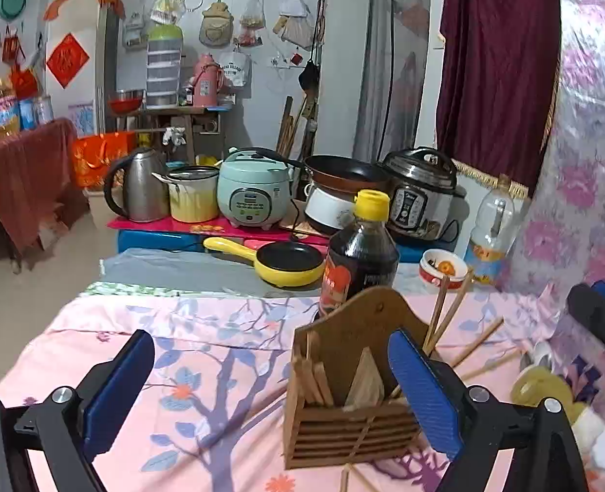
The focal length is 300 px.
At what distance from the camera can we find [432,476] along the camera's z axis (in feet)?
0.802

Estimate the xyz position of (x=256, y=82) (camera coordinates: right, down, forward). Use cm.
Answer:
(-31.8, -123.4, 200.6)

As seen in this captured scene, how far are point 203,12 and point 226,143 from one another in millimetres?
1102

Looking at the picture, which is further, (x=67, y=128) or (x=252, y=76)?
(x=252, y=76)

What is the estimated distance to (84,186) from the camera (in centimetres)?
151.4

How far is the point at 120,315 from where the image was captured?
0.429 meters

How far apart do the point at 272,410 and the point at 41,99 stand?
200.0cm

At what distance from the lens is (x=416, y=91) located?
198.5 cm

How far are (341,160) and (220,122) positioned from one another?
1.243 metres

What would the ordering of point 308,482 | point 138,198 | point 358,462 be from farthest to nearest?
point 138,198 > point 358,462 > point 308,482

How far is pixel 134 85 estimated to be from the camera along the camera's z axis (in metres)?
1.835

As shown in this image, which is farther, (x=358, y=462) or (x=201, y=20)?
(x=201, y=20)

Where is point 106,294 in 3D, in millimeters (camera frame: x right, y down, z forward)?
(-369, 93, 475)

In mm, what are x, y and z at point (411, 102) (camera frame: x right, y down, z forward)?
(864, -1097, 2015)

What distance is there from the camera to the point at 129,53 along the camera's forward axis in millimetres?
1692

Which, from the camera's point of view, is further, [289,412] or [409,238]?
[409,238]

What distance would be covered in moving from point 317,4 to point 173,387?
7.950 ft

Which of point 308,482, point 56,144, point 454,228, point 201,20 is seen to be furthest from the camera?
point 201,20

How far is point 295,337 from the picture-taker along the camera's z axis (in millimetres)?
258

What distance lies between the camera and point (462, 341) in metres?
0.474

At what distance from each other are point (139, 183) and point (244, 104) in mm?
1572

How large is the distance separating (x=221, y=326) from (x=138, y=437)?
228 millimetres

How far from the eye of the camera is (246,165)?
80.1 centimetres
